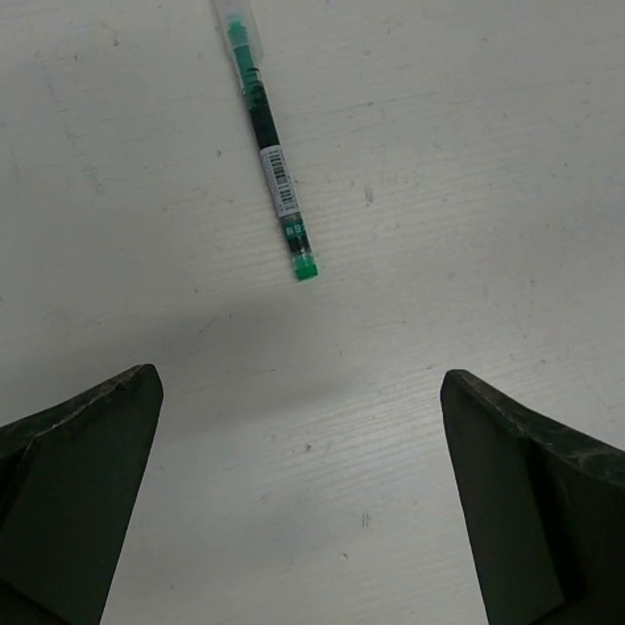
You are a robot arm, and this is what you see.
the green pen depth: 8.7 in.
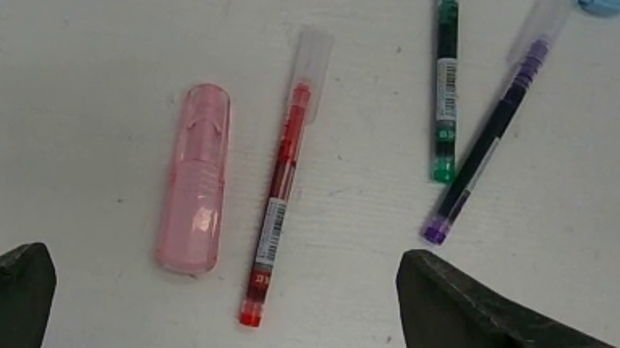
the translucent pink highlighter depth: 11.0 in.
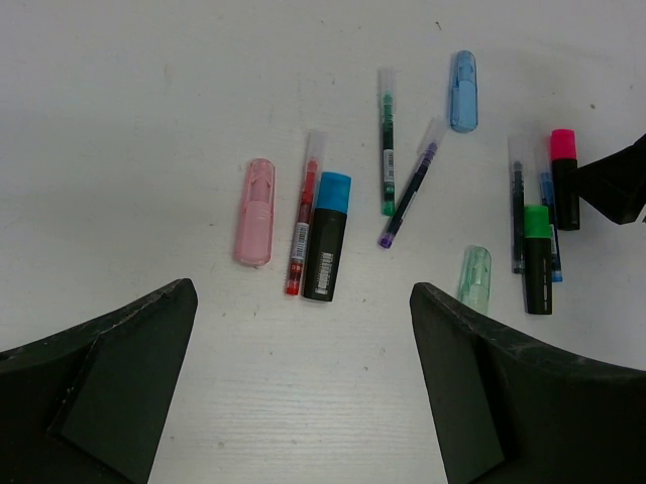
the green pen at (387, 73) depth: 14.7 in.
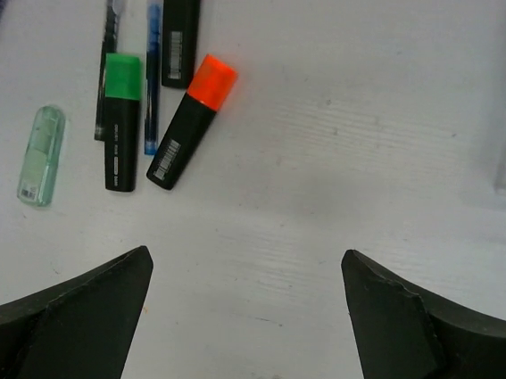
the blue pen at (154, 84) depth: 10.6 in.
